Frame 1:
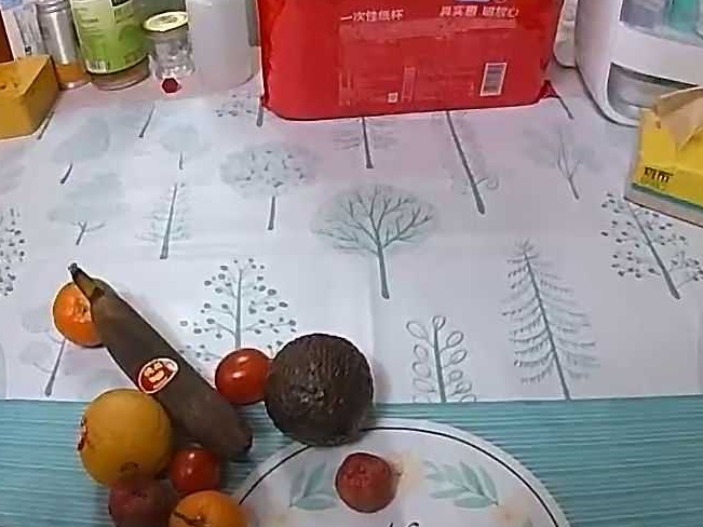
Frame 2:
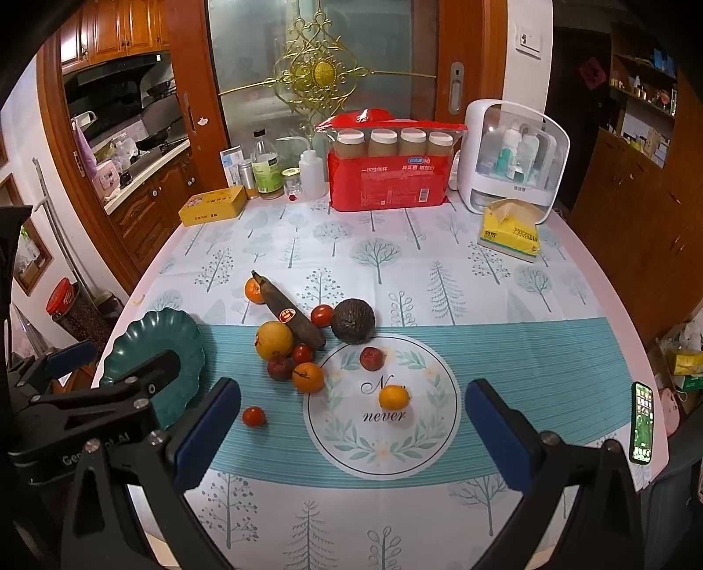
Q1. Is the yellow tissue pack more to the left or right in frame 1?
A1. right

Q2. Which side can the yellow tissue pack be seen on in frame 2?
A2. right

